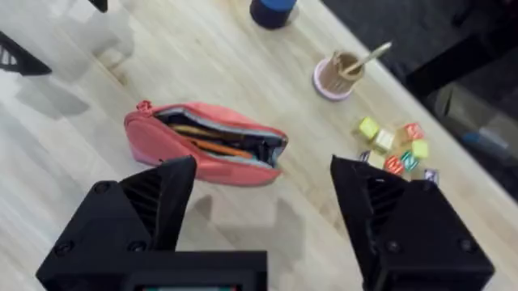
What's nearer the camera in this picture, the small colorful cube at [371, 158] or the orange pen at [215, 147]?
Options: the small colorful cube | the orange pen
the orange pen
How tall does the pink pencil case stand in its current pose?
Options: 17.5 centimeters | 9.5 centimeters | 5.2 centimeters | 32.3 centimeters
9.5 centimeters
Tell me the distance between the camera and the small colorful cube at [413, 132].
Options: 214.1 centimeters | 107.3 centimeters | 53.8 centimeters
53.8 centimeters
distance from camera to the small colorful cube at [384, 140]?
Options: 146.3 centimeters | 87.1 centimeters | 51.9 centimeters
51.9 centimeters
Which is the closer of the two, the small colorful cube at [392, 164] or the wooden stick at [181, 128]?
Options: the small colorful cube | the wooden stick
the wooden stick
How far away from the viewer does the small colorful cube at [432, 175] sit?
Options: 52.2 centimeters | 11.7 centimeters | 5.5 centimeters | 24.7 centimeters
52.2 centimeters
